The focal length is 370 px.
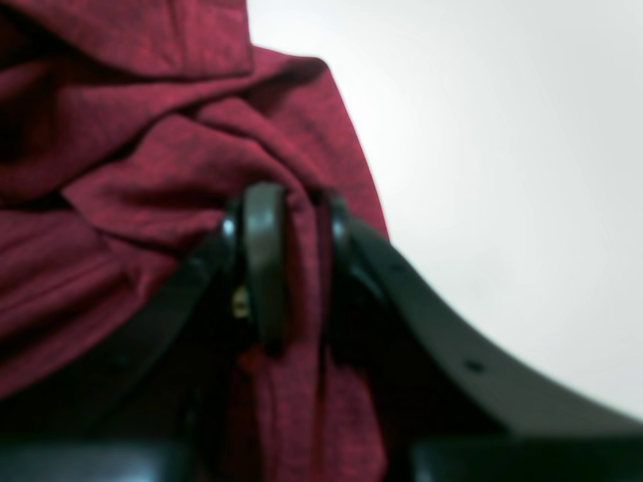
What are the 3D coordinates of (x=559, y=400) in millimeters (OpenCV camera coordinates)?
(33, 22, 53)

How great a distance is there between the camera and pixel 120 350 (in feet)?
0.192

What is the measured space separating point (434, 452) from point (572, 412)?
0.025m

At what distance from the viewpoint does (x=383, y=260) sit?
86 millimetres

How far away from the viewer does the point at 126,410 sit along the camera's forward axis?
0.161 feet

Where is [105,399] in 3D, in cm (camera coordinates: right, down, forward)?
(-3.0, 2.2, 4.8)

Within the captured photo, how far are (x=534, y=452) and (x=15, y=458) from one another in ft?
0.174

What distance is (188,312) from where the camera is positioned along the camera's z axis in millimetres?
69

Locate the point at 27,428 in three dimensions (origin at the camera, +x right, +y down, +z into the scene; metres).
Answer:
(-0.036, 0.023, 0.042)

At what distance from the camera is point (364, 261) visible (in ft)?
0.286

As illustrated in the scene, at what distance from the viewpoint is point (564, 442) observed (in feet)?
0.132

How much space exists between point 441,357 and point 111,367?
5.2 centimetres

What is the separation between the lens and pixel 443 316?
0.071 metres

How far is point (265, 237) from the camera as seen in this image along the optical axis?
0.294ft

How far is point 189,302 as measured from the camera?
0.072m
